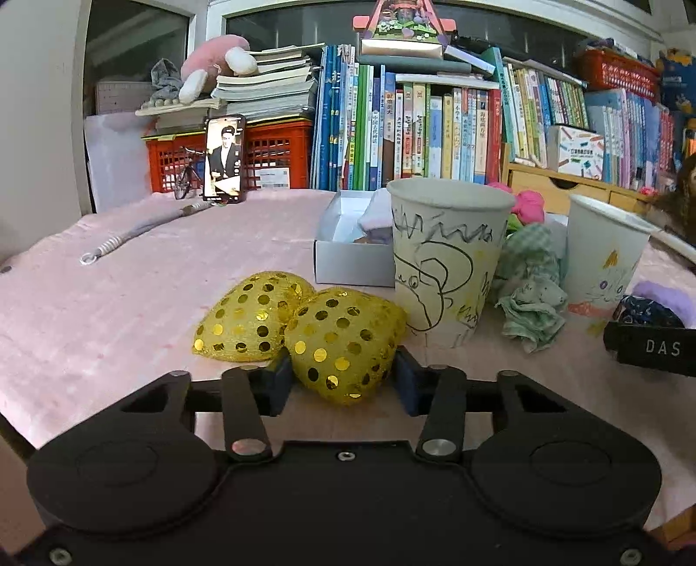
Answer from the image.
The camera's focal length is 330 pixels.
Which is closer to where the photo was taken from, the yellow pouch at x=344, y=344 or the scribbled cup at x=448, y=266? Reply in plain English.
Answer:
That's the yellow pouch.
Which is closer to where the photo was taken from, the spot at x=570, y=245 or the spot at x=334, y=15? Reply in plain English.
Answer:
That's the spot at x=570, y=245.
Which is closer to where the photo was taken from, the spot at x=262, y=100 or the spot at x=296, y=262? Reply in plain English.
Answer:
That's the spot at x=296, y=262.
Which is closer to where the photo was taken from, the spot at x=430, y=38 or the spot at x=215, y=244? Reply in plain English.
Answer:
That's the spot at x=215, y=244.
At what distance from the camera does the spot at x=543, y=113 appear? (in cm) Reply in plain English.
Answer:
Close to 52.2 cm.
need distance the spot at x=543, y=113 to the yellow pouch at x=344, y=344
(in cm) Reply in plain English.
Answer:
Roughly 67.3 cm.
